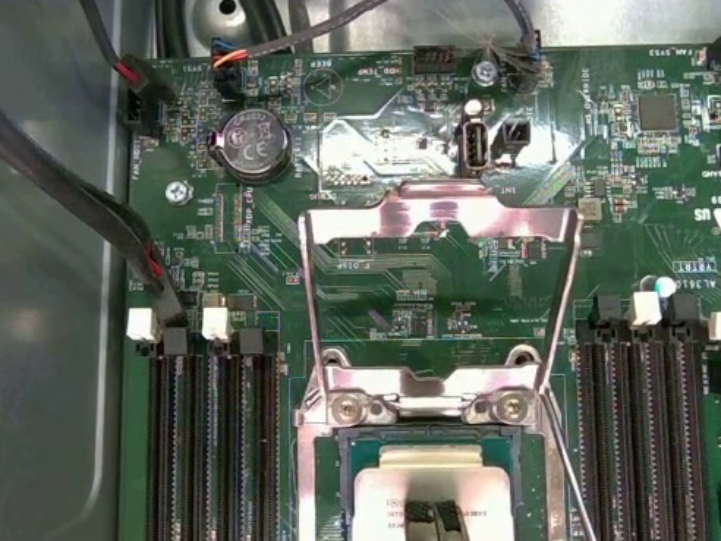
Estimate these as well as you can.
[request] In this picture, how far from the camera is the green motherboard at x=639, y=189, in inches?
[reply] ~6.7 in
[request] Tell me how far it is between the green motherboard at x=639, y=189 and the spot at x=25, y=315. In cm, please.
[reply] ~16.9 cm
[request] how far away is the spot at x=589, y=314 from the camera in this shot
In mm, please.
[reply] ~159 mm
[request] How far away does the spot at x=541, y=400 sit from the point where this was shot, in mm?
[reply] ~164 mm
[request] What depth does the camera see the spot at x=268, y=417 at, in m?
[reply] ~0.168 m
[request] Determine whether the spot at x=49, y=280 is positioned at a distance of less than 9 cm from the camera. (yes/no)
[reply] No
